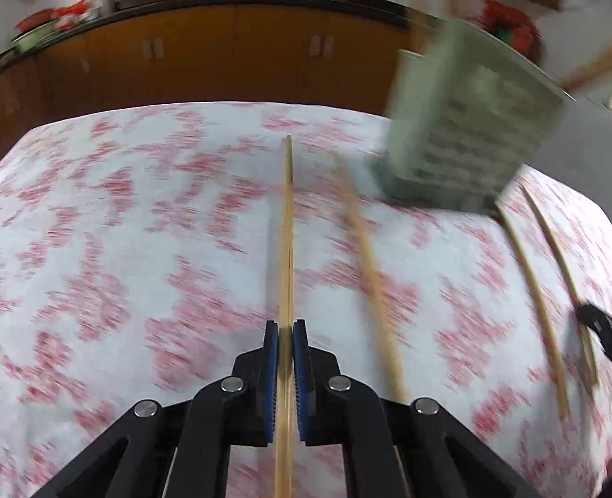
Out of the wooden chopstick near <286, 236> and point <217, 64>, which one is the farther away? point <217, 64>
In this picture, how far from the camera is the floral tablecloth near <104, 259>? 0.132 metres
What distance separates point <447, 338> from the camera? 0.136 metres
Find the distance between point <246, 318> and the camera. 0.127 metres
